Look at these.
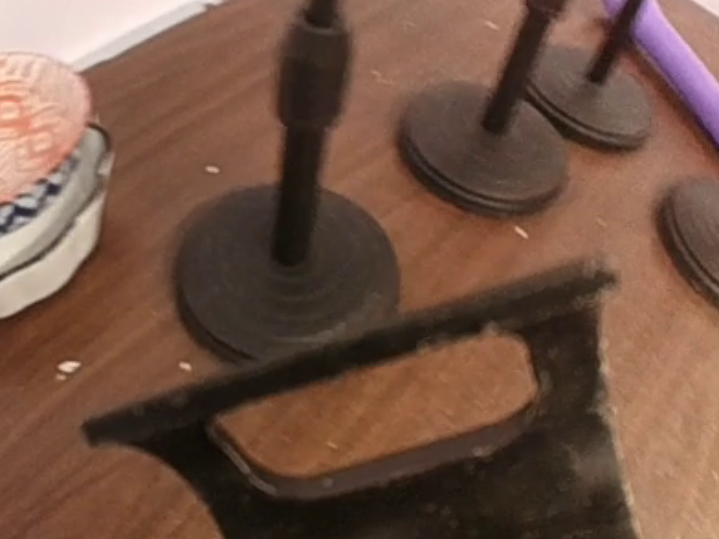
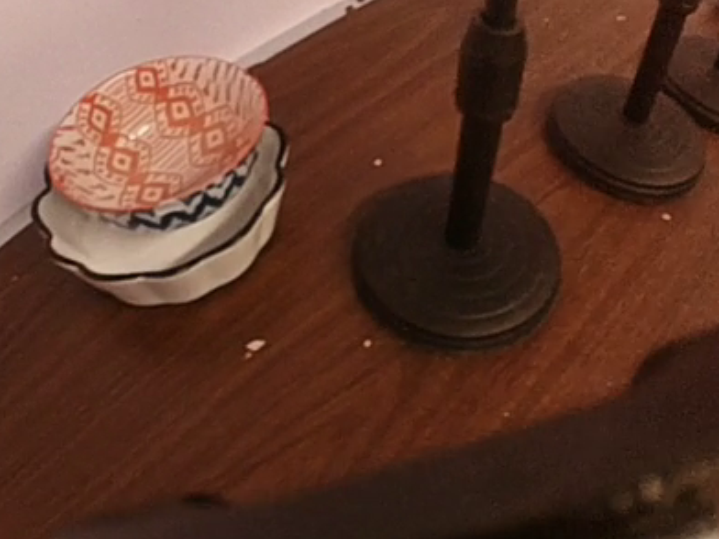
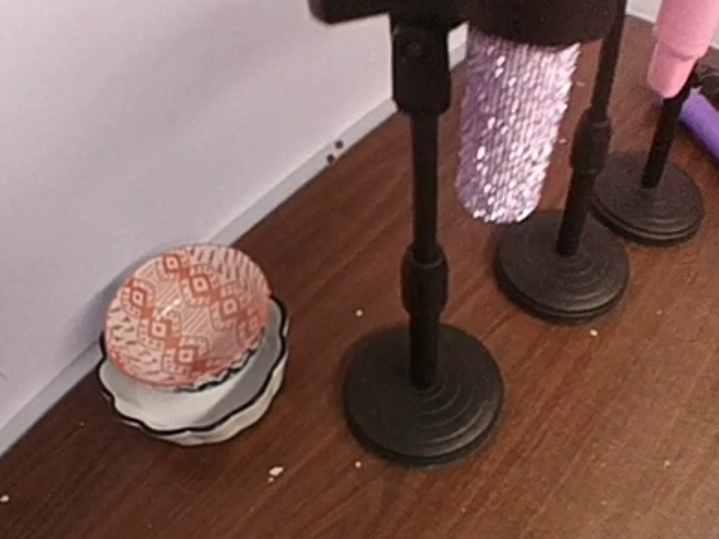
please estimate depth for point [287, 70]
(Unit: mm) ~534 millimeters
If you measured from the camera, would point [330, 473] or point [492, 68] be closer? point [492, 68]
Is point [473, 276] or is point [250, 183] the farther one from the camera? point [250, 183]
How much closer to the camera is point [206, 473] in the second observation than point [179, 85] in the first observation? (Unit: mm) 118 millimeters
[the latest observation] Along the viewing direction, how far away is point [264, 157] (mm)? ~564 millimeters
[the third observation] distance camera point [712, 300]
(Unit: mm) ~448 millimeters
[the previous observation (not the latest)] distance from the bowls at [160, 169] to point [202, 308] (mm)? ~92 millimeters
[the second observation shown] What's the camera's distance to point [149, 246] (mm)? ~287 millimeters
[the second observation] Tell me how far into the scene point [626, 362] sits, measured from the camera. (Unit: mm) ~291 millimeters
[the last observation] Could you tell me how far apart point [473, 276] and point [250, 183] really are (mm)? ~223 millimeters
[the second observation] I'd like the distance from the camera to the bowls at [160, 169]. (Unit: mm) ~345 millimeters
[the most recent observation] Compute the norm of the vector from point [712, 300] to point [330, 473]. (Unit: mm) ~331 millimeters
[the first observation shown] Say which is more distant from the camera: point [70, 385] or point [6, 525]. point [70, 385]
